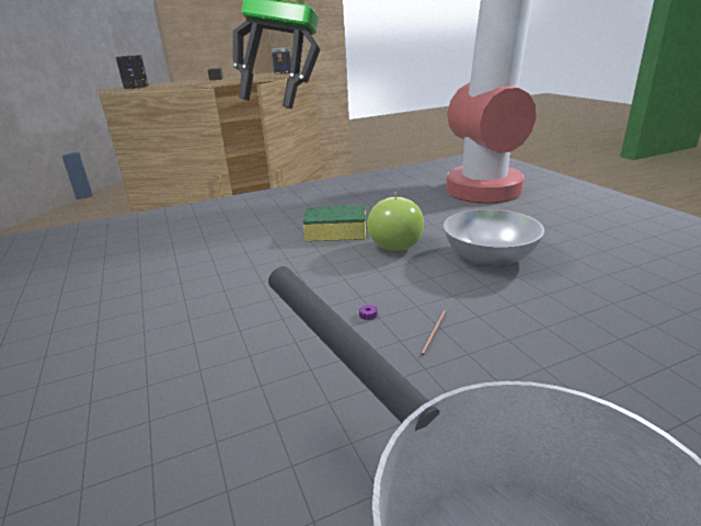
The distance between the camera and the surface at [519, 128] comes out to 79cm.
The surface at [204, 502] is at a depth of 33cm.
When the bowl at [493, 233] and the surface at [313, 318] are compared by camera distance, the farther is the bowl at [493, 233].
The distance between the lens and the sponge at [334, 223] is 71cm.
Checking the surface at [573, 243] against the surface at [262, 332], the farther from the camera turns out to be the surface at [573, 243].
